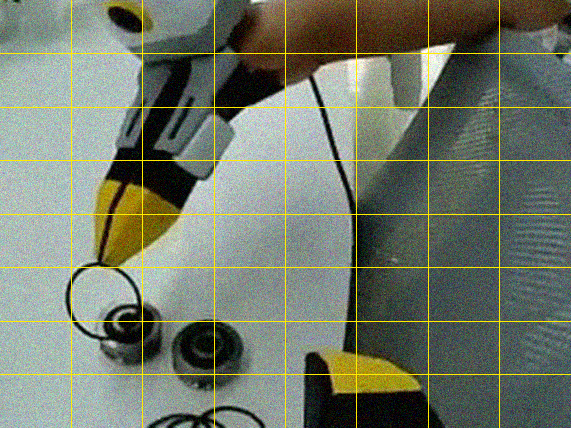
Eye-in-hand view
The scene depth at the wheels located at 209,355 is 26 cm.
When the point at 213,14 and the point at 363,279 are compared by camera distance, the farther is the point at 363,279.
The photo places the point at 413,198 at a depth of 34 cm.
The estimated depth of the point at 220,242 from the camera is 36 cm.
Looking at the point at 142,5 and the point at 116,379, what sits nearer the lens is the point at 142,5.
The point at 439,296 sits 28 cm from the camera.
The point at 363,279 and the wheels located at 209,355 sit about 15 cm from each other.
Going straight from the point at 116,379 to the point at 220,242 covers 14 cm.
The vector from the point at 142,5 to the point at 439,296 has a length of 24 cm.
